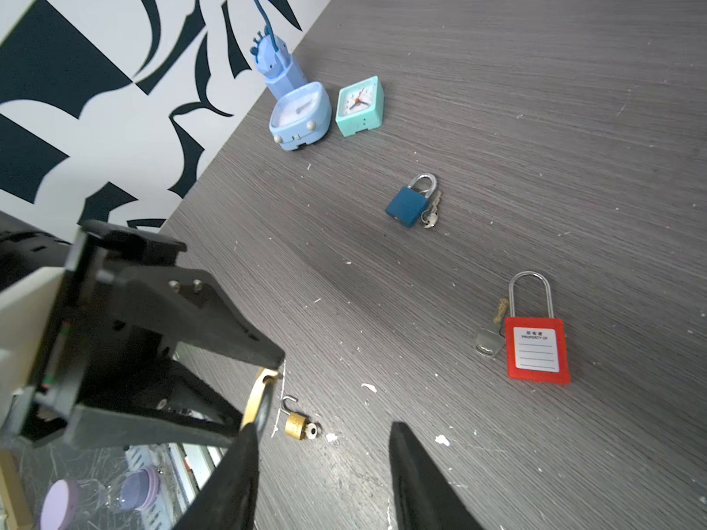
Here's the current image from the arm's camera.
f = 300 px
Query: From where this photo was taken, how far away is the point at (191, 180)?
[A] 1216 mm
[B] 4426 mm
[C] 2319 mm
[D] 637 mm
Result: D
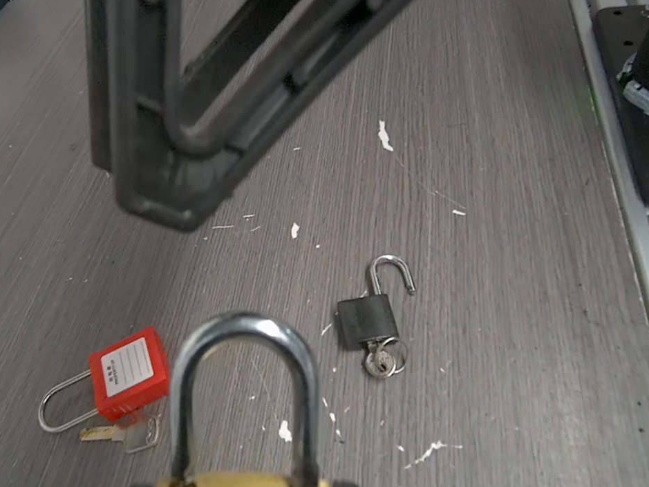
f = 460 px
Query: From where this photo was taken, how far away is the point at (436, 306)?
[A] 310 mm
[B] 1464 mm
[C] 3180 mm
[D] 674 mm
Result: A
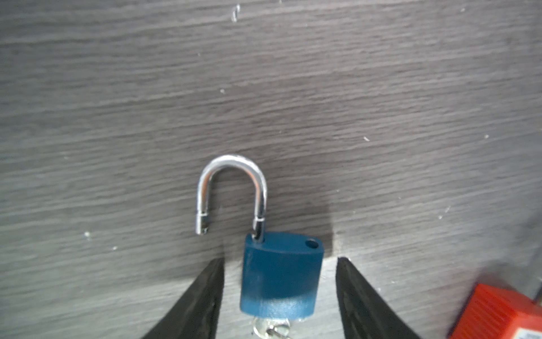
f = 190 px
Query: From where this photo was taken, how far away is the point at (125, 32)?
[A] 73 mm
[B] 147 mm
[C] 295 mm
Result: A
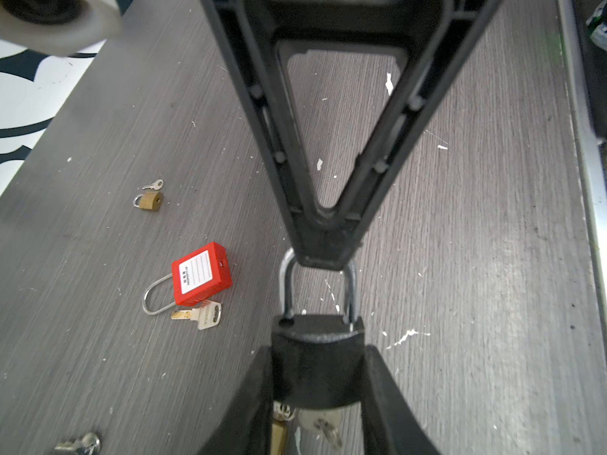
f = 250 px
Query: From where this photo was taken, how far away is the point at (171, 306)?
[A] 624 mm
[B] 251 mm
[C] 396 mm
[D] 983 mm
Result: B
